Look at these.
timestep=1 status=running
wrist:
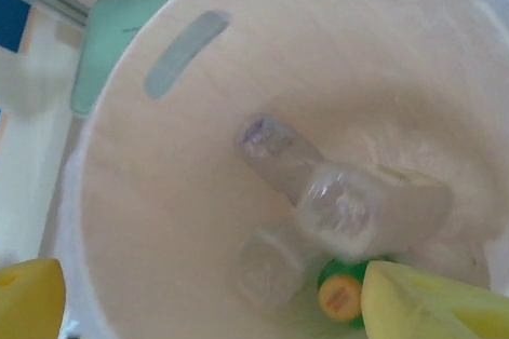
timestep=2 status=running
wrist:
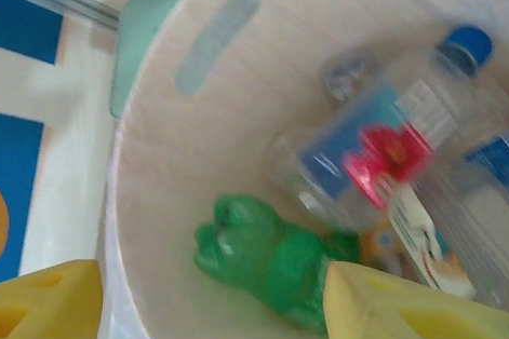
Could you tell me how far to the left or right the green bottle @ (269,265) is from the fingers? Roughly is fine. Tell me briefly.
Maybe 4cm to the right.

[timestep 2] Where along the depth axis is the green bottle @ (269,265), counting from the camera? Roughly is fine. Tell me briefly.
28cm.

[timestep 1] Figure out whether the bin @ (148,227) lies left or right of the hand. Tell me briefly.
Confirmed: left.

